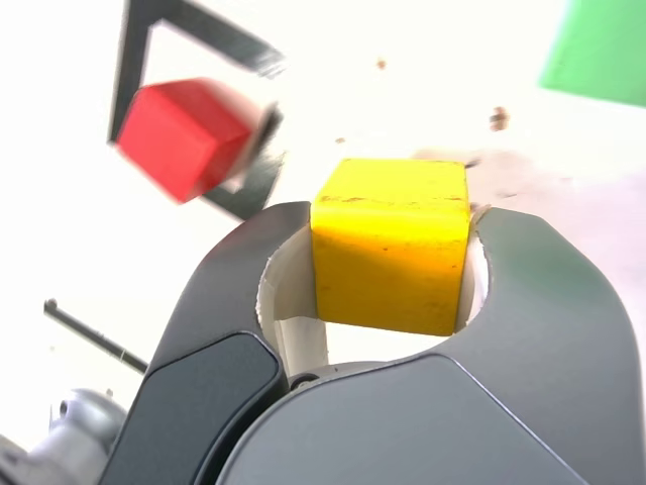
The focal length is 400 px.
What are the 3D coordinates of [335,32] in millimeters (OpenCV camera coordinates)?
(7, -92, 172)

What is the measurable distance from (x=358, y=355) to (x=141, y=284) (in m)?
0.16

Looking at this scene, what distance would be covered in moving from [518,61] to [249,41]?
0.388 feet

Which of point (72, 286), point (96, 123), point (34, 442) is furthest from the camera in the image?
point (34, 442)

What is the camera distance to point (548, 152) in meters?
0.17

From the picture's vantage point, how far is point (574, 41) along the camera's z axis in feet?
0.38

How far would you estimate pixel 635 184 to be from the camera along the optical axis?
16.1cm

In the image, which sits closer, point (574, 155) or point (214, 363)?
point (214, 363)

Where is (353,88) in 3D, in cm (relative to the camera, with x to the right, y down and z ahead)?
(1.5, -7.1, 18.0)

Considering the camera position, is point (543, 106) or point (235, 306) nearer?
point (235, 306)

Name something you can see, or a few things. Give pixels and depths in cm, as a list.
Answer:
- red cube [184,137]: 17.2 cm
- yellow cube [391,246]: 9.5 cm

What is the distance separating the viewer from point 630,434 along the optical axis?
50mm

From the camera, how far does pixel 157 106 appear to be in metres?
0.17

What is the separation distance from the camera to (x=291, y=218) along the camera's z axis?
0.10 metres

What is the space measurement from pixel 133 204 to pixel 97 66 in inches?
3.22

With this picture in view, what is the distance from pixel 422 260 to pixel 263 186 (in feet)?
0.46

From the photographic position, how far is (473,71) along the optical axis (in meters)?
0.16

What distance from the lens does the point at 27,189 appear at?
0.913ft
